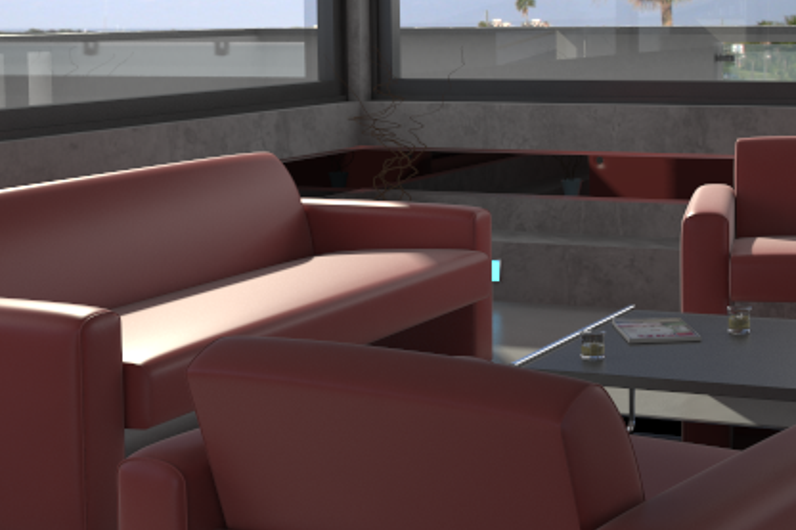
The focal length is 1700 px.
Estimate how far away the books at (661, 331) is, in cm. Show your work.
Edge pixels: (618, 331), (697, 331)
Real size ≈ 25.4 cm
Size in pixels = 697 − 618 = 79 px
Distance = focal length × real size ÷ size in pixels = 1700 × 25.4 ÷ 79 = 546.6 cm
